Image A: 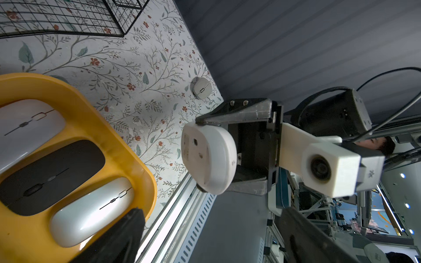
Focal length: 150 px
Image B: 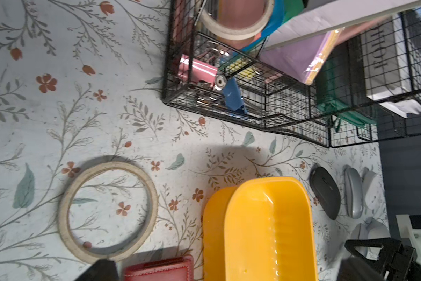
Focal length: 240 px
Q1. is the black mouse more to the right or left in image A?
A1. Left

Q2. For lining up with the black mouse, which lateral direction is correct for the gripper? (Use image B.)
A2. Right

